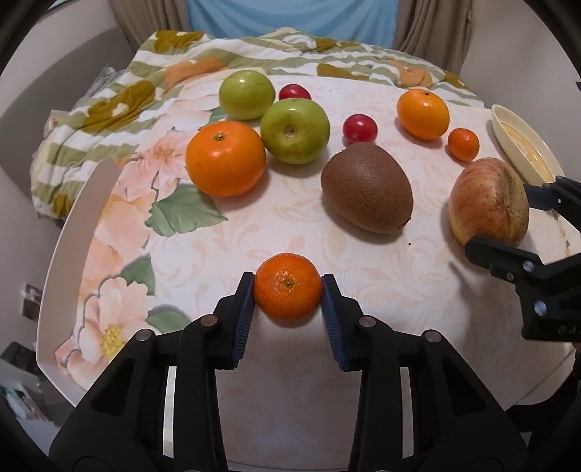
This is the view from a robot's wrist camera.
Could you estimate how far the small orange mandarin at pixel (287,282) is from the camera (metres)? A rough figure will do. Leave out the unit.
0.10
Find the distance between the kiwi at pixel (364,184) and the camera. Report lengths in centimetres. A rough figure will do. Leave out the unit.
12
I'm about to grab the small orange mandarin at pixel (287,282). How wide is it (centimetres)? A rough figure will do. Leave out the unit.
3
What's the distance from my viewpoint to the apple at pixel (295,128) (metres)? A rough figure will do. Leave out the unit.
0.14
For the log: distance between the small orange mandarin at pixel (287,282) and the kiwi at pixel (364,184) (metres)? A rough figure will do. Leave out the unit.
0.07
